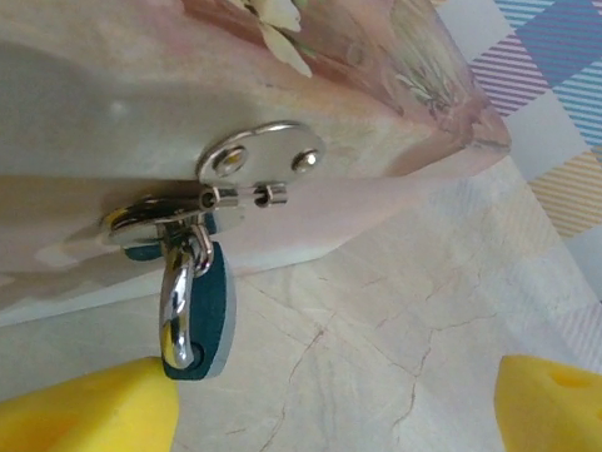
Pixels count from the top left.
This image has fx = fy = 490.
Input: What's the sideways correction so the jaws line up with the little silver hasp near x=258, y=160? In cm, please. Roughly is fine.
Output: left by 1 centimeter
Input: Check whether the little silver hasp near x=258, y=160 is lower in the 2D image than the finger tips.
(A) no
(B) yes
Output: A
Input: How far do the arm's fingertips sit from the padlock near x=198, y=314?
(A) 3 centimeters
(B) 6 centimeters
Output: A
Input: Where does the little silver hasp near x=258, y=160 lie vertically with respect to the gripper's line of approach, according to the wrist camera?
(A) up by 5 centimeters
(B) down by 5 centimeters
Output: A
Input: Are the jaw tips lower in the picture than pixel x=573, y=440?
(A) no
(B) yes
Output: A
